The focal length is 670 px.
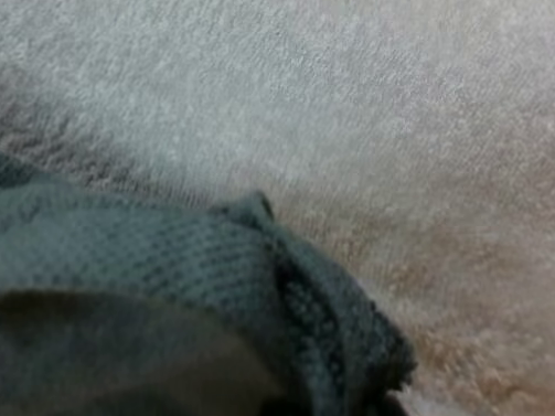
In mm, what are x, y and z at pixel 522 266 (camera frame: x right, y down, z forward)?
(107, 26, 292)

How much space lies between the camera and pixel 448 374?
28.7 centimetres

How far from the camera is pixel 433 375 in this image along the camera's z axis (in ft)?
0.942

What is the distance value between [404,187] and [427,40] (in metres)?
0.069

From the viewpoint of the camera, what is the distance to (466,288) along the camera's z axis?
0.958 ft

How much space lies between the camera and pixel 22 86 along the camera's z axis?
31.9cm

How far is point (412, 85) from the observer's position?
0.308 meters

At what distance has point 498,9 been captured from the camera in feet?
1.022

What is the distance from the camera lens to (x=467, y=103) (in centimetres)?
30.5

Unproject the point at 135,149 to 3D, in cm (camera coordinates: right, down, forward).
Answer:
(-6.5, -2.7, 31.2)

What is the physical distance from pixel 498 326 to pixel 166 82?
0.608 feet

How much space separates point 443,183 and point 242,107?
0.098 meters

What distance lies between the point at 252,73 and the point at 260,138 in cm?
3.1

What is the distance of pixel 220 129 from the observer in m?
0.311

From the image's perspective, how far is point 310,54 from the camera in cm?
31.4

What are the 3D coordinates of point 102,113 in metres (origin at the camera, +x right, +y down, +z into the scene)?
(-0.081, -0.044, 0.315)

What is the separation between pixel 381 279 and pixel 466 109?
86 millimetres

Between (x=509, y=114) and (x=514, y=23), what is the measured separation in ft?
0.140
